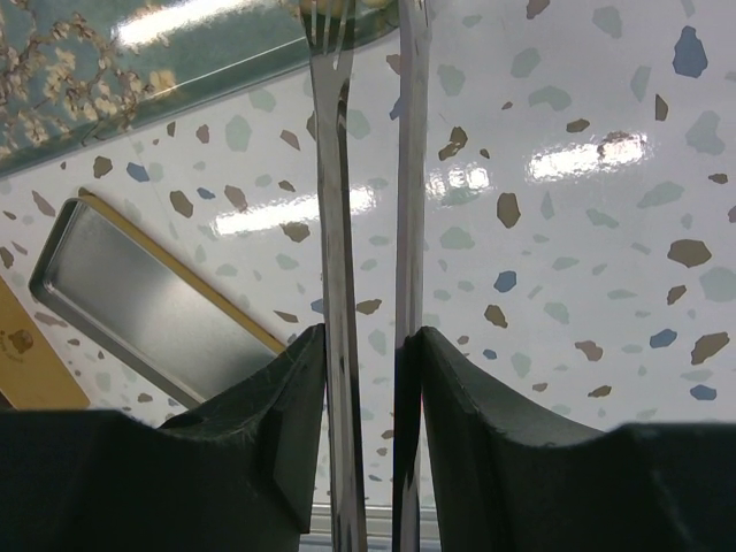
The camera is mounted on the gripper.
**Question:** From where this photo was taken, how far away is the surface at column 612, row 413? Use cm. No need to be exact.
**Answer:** 30 cm

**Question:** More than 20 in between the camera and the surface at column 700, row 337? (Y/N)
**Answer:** N

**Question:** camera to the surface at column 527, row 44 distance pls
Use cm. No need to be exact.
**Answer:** 21 cm

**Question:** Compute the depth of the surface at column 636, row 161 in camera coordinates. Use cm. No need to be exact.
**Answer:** 22 cm

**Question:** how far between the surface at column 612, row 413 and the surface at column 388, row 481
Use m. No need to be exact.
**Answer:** 0.19 m

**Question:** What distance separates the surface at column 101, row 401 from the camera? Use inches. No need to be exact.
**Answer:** 17 in

